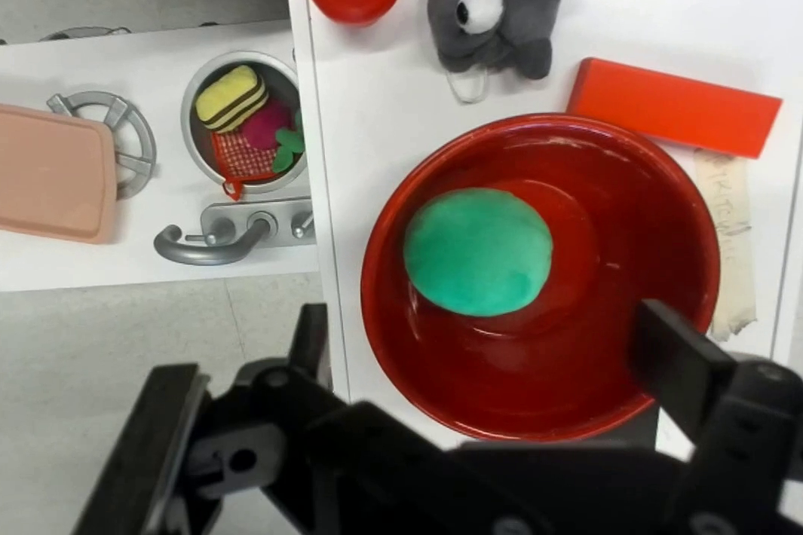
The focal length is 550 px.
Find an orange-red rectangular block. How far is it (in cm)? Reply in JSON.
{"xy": [688, 111], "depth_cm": 26.5}
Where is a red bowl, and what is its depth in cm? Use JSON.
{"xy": [518, 375], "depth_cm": 28.6}
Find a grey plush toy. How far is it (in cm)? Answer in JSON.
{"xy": [491, 27], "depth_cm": 23.7}
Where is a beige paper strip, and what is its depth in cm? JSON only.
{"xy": [722, 172], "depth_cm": 28.4}
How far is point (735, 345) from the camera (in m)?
0.312
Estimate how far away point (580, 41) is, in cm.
27.1
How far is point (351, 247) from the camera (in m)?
0.300
